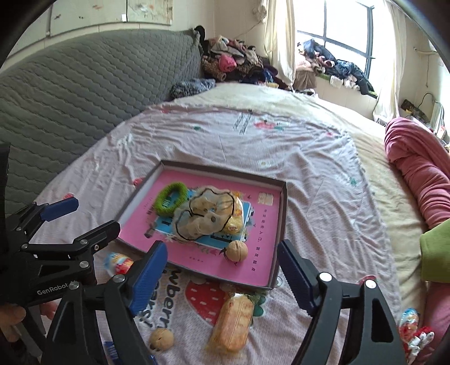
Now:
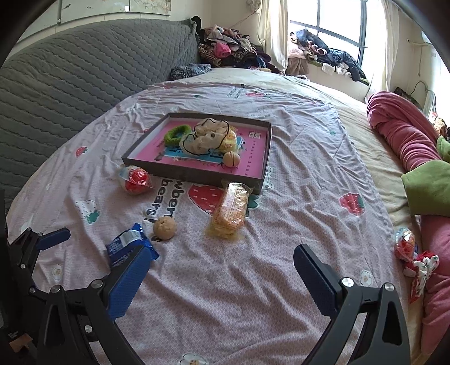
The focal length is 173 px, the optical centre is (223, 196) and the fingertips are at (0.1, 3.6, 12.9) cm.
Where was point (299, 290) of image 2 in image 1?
out of view
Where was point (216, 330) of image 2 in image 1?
out of view
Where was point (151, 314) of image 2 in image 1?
out of view
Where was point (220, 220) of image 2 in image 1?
[220, 344]
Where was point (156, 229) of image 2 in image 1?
[153, 341]
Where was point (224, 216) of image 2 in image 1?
[225, 341]
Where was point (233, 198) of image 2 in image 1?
[236, 319]
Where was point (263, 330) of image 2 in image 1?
out of view
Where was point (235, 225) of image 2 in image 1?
[237, 348]
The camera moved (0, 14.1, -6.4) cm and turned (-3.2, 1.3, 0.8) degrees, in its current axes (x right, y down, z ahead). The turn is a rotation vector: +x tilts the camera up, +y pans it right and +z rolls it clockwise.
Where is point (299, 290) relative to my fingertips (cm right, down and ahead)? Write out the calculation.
In image 1: out of view, so can't triangulate
Depth ~ 17.4 cm
Right of the camera ~ 9.4 cm
Down from the camera ~ 11.5 cm
From the fingertips = (right, down, depth) - fingertips = (9.4, 11.5, 17.4) - (0.1, 3.6, 12.9) = (9.3, 7.9, 4.5) cm
Between the fingers? no
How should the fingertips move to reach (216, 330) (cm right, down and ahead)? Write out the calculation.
In image 1: out of view, so can't triangulate
Depth ~ 15.1 cm
Right of the camera ~ -0.7 cm
Down from the camera ~ 15.1 cm
From the fingertips = (right, down, depth) - fingertips = (-0.7, 15.1, 15.1) - (0.1, 3.6, 12.9) = (-0.8, 11.5, 2.2) cm
Between the fingers? no
